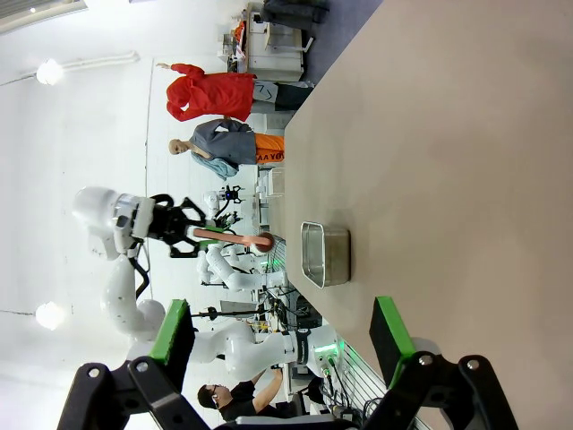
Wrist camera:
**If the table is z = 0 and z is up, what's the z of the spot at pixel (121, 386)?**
27.8 centimeters

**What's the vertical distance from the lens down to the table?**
24.0 centimeters

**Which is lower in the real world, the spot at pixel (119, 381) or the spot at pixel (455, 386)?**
The spot at pixel (455, 386)

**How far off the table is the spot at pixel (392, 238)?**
0.0 centimeters

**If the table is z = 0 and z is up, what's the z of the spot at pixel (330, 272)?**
4.8 centimeters

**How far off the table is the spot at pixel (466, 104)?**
0.0 centimeters

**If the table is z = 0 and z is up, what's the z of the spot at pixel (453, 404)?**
16.7 centimeters

